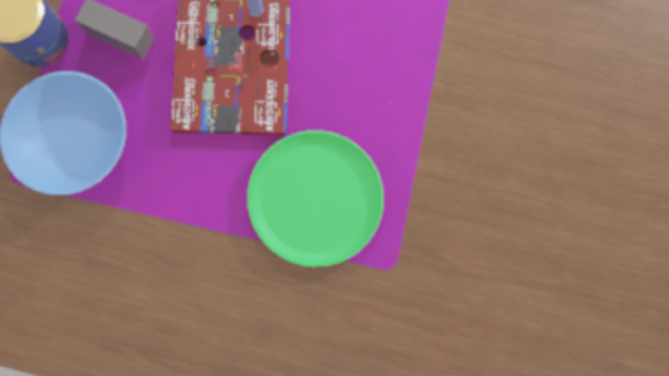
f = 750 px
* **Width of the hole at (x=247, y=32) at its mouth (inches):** 0.9
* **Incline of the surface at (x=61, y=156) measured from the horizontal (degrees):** 2
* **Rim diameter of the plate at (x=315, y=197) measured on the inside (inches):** 6.3
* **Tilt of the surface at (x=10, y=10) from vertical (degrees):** 90
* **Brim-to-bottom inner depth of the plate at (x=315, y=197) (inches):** 0.4
